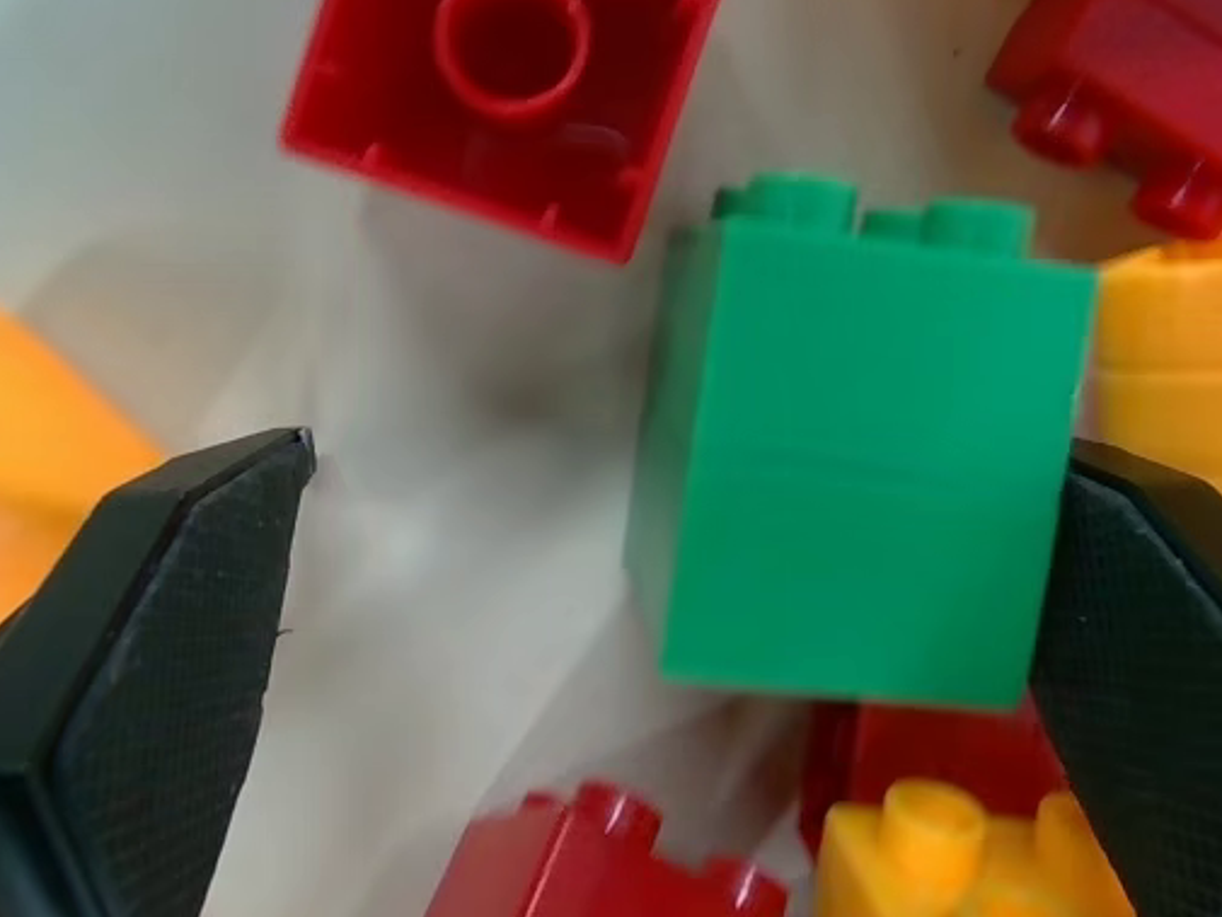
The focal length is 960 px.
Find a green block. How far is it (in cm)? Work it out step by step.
Position in the image: (855, 436)
Edges: (820, 694), (889, 210)
Size in pixels = √((889 − 820)² + (694 − 210)²) = 489 px
Real size ≈ 4.4 cm
Depth = focal length × real size ÷ size in pixels = 960 × 4.4 ÷ 489 = 8.6 cm
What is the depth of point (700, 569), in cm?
8.3
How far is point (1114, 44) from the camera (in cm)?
8.8
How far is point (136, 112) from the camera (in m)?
0.103
